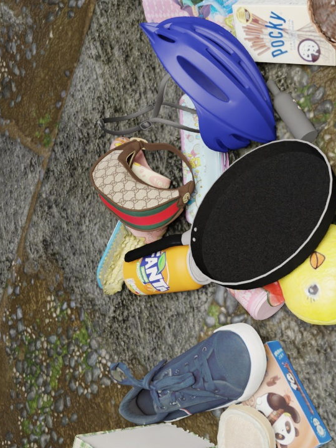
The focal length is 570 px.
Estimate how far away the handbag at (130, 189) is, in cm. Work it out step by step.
Opposite edges: (93, 185), (195, 185)
Actual size across the view ~ 15.6 cm
Size in pixels = 195 - 93 = 102 px
Depth = focal length * actual size / size in pixels = 570 * 15.6 / 102 = 87.2 cm
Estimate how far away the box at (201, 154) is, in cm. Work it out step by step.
Opposite edges: (184, 94), (192, 224)
Actual size across the view ~ 20.4 cm
Size in pixels = sqrt((192 - 184)**2 + (224 - 94)**2) = 130 px
Depth = focal length * actual size / size in pixels = 570 * 20.4 / 130 = 89.4 cm
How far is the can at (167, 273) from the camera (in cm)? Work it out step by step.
Opposite edges: (125, 285), (188, 265)
Actual size across the view ~ 10.3 cm
Size in pixels = sqrt((188 - 125)**2 + (285 - 265)**2) = 66 px
Depth = focal length * actual size / size in pixels = 570 * 10.3 / 66 = 89.0 cm
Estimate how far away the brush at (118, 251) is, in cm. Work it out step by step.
Opposite edges: (133, 235), (103, 293)
Actual size across the view ~ 11.4 cm
Size in pixels = sqrt((133 - 103)**2 + (293 - 235)**2) = 65 px
Depth = focal length * actual size / size in pixels = 570 * 11.4 / 65 = 100.0 cm
